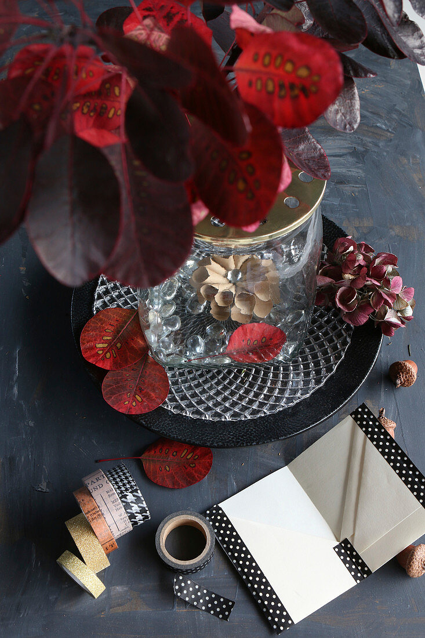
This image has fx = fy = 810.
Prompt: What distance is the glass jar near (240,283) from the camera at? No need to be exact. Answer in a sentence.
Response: From the lens, the glass jar near (240,283) is about 77 cm away.

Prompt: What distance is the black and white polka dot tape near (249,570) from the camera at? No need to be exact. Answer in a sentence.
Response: From the lens, the black and white polka dot tape near (249,570) is about 78 cm away.

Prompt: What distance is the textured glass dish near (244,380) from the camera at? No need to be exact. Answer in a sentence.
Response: From the lens, the textured glass dish near (244,380) is about 82 cm away.

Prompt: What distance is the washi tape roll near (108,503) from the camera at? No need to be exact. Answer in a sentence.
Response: From the lens, the washi tape roll near (108,503) is about 76 cm away.

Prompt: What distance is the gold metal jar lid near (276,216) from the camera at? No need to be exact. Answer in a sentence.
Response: From the lens, the gold metal jar lid near (276,216) is about 70 cm away.

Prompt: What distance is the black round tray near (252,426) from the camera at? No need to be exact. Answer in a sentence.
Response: From the lens, the black round tray near (252,426) is about 78 cm away.

